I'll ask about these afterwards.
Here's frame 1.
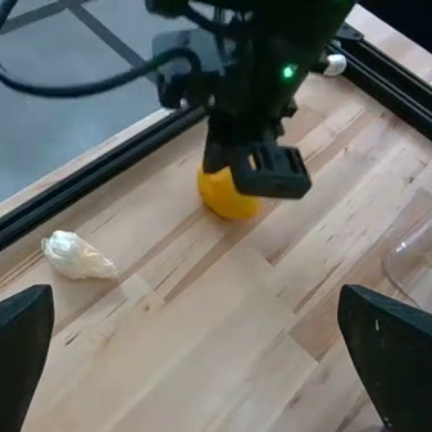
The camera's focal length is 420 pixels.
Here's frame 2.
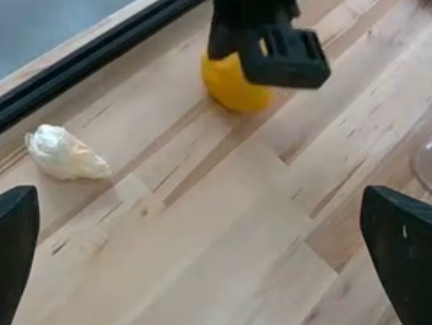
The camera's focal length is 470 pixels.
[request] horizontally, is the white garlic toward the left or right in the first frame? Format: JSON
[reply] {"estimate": "left"}
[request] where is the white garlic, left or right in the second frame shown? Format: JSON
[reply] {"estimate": "left"}
